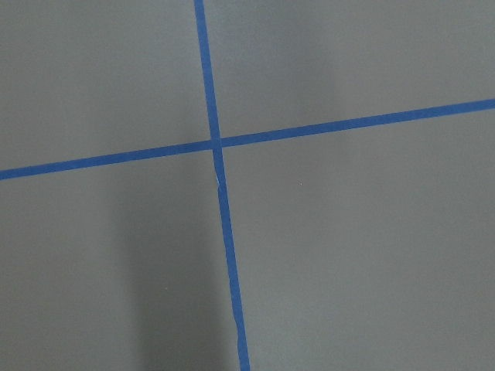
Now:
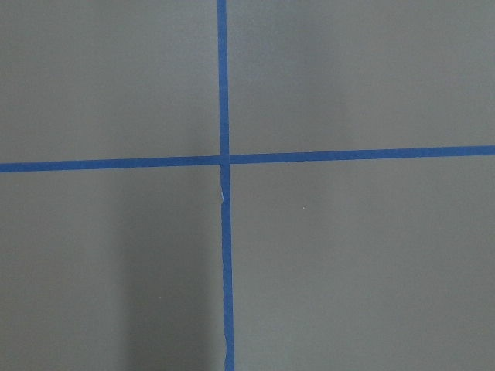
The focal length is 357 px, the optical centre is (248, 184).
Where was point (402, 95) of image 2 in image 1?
[391, 57]
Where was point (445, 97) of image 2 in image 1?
[436, 55]
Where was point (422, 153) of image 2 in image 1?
[417, 115]
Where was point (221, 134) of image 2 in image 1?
[210, 118]
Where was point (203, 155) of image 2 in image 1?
[194, 141]
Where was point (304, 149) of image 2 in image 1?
[295, 124]
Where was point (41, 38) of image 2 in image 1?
[18, 40]
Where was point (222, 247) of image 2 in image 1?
[223, 232]
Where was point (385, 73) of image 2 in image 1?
[371, 36]
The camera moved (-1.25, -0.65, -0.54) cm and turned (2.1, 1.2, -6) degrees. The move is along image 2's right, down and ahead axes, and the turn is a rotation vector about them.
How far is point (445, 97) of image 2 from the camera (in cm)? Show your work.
Same point in image 1: (436, 55)
Lens distortion: small
With the camera's turn undone = (436, 55) rotated by (-2.1, -1.2, 6) degrees = (436, 90)
Disparity in x = 436 - 445 = -9 px, too small to triangulate
Depth ≈ 38.2 cm
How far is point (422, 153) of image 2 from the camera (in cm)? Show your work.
Same point in image 1: (417, 115)
Lens distortion: small
With the camera's turn undone = (417, 115) rotated by (-2.1, -1.2, 6) degrees = (413, 146)
Disparity in x = 413 - 422 = -9 px, too small to triangulate
Depth ≈ 37.7 cm
